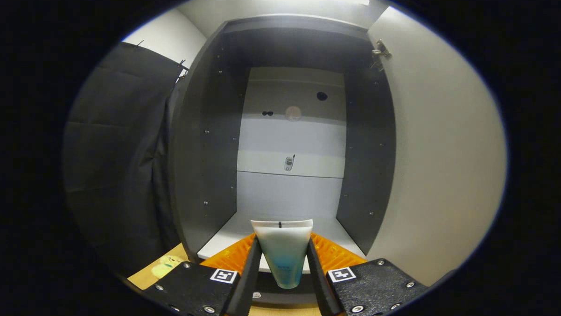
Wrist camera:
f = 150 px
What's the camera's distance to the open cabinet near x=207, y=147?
292 mm

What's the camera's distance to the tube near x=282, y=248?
109 mm

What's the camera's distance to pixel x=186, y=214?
215 mm

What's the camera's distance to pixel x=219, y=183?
352 mm

